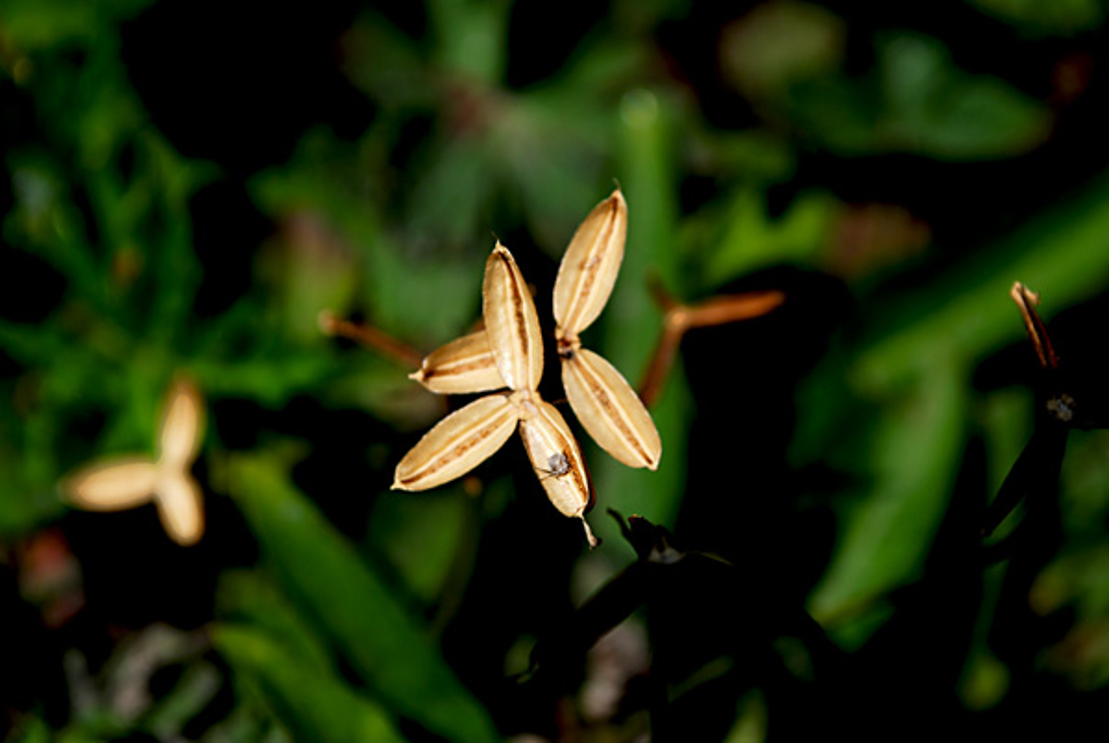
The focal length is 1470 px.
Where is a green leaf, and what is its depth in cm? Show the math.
Position in the image: (901, 492)
Opposite edges: (825, 620), (958, 357)
Size in pixels = √((958 − 825)² + (620 − 357)²) = 295 px
Real size ≈ 2.8 cm
Distance = focal length × real size / size in pixels = 1470 × 2.8 / 295 = 14.0 cm
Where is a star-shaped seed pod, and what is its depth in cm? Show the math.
Position in the image: (499, 409)
Opposite edges: (496, 246), (592, 546)
Size in pixels = √((592 − 496)² + (546 − 246)²) = 315 px
Real size ≈ 1.9 cm
Distance = focal length × real size / size in pixels = 1470 × 1.9 / 315 = 8.9 cm
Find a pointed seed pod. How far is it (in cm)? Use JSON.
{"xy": [512, 322], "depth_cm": 8.9}
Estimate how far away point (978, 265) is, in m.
0.15
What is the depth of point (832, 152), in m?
0.18
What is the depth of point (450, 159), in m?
0.18
